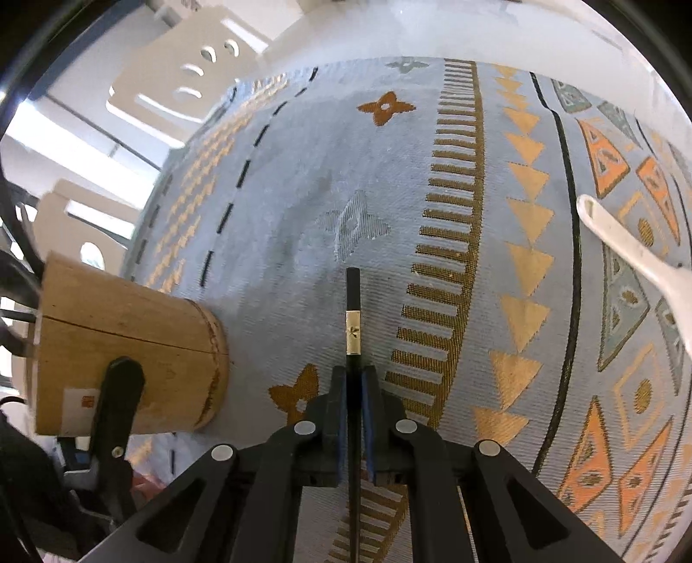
Input: Give me the range from the camera to the surface at (296, 118). (in metres) Return JSON.
Output: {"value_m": 0.179}
Input: Let me know whether the surface at (360, 283) is farther from the camera than 0.2 m. Return JSON.
Output: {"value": false}
Input: I'm trying to figure out how much farther back the surface at (188, 178) is than the surface at (372, 137). Any idea? (in metres) Return JSON.
Output: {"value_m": 0.062}
Input: Distance from camera to the surface at (249, 335) minus distance to the surface at (501, 315): what is it? (in metres) Return JSON.
Output: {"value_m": 0.041}
Input: How much distance separates the camera from the surface at (475, 153)? (in metres) Return JSON.
Output: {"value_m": 0.124}
